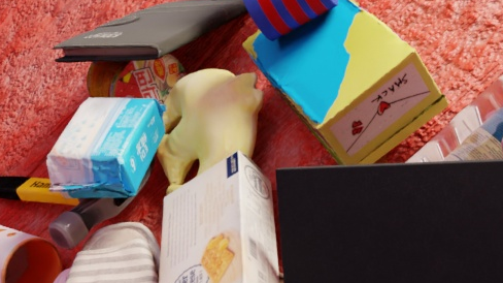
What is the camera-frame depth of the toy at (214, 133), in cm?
104.5
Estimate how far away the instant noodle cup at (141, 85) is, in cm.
113.9
